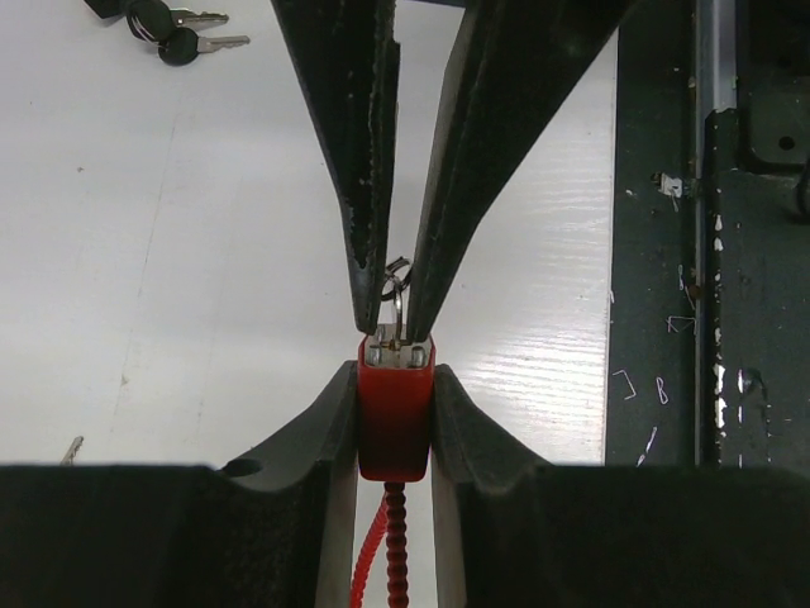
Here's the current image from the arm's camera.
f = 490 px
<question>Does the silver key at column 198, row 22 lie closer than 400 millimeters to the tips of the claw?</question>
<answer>Yes.</answer>
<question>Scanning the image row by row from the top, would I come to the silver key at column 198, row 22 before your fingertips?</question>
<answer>Yes.</answer>
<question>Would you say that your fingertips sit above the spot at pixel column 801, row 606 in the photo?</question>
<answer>Yes.</answer>
